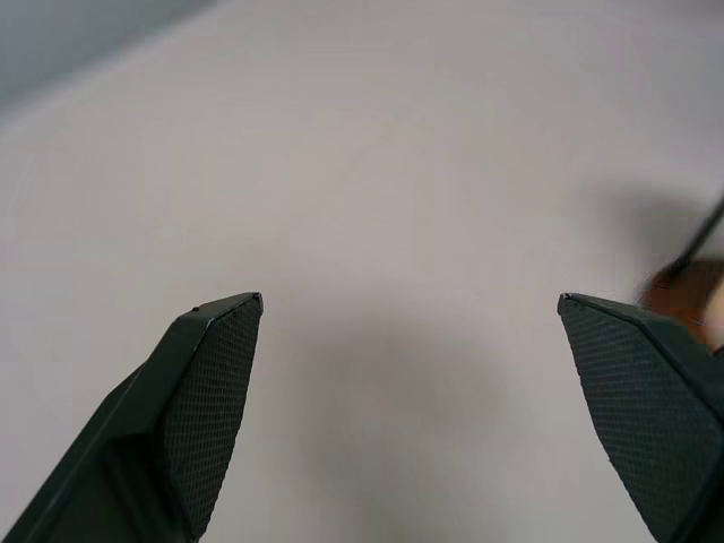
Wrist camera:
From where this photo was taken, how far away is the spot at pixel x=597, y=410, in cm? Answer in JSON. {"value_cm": 8.7}
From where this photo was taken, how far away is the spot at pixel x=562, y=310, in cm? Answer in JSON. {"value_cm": 10.2}
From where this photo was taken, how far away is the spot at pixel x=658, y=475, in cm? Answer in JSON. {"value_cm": 6.9}
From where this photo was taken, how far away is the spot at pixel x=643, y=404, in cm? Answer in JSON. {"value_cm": 7.2}
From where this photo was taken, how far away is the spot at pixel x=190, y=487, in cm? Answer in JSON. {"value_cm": 6.6}
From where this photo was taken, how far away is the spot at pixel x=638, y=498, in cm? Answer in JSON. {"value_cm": 7.4}
